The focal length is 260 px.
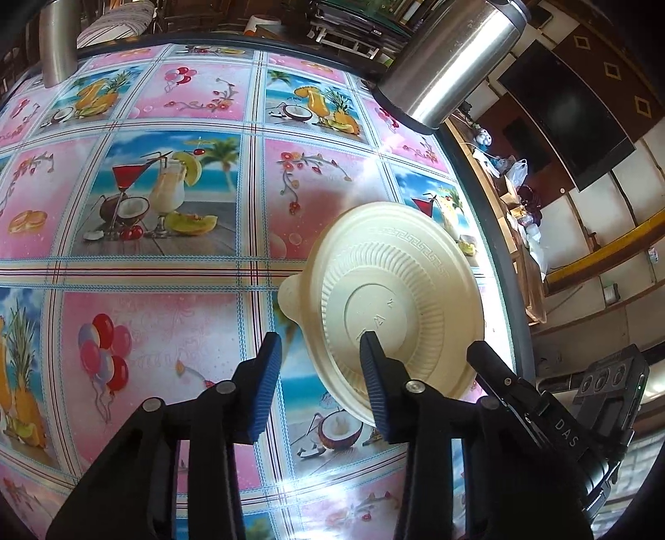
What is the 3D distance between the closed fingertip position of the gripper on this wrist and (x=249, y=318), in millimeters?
48

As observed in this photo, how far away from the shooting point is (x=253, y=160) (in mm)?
197

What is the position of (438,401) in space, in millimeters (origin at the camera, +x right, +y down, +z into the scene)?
(38, 41, 68)

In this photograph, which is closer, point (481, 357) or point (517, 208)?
point (481, 357)

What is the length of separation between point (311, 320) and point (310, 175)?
143mm

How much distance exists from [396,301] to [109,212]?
0.755 feet

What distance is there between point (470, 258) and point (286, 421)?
26.4 cm

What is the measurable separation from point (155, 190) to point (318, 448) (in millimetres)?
212

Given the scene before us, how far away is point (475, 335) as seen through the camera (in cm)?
17.2

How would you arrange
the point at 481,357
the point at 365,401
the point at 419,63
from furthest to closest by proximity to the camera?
the point at 419,63 → the point at 481,357 → the point at 365,401

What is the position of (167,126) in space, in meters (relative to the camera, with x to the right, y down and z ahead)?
(-0.138, -0.133, 0.176)

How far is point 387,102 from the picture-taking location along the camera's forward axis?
1.044 feet

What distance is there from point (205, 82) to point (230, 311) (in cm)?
26.2

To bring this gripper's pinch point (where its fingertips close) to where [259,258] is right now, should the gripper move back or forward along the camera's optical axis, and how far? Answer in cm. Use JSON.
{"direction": "forward", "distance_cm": 3.7}

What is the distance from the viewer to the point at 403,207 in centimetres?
16.8

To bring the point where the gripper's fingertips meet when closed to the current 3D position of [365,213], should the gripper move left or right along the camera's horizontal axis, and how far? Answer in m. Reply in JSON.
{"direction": "right", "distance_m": 0.030}

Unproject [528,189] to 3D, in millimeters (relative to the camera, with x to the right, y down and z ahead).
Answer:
(1685, -667, 1473)

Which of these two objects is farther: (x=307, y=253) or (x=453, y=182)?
(x=453, y=182)

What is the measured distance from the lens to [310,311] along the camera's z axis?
122mm

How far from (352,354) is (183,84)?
0.32 meters

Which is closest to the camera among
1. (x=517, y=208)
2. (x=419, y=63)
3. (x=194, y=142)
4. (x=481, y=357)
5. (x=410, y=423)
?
(x=410, y=423)

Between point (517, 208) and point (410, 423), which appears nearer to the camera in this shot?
point (410, 423)

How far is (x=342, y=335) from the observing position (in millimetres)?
170

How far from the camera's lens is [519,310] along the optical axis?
0.28m

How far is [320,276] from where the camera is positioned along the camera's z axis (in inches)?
5.13

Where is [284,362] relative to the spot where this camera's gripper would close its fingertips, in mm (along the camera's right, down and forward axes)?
(-21, 21, 20)

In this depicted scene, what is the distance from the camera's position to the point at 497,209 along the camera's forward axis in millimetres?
1399
